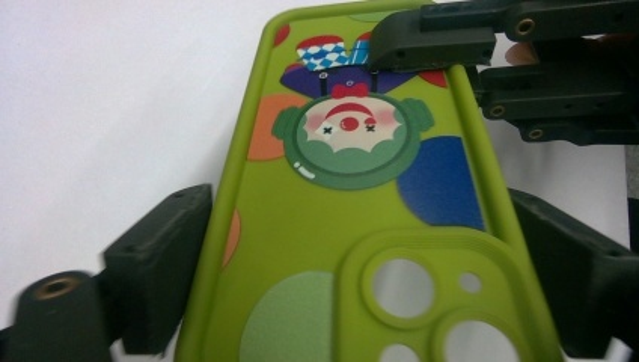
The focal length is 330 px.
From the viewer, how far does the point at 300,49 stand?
0.11 meters

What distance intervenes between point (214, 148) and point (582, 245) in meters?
0.19

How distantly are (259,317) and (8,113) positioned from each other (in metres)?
0.26

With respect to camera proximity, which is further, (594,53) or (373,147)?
(594,53)

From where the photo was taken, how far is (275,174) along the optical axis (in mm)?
84

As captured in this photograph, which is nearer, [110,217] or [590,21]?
[590,21]

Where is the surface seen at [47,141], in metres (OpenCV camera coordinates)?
(-0.174, -0.026, 0.207)

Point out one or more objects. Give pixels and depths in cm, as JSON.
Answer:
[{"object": "case", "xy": [347, 151], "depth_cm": 8.5}]

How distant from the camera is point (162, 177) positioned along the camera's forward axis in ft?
0.65

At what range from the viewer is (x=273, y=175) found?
8.4cm

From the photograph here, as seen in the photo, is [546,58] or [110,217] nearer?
[546,58]

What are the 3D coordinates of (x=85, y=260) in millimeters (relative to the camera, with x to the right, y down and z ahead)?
(-124, 42, 172)

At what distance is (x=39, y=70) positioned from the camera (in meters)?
0.24

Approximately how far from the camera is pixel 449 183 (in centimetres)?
7.9

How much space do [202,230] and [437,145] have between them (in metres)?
0.06

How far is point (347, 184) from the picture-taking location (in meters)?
0.08

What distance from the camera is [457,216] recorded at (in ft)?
0.24
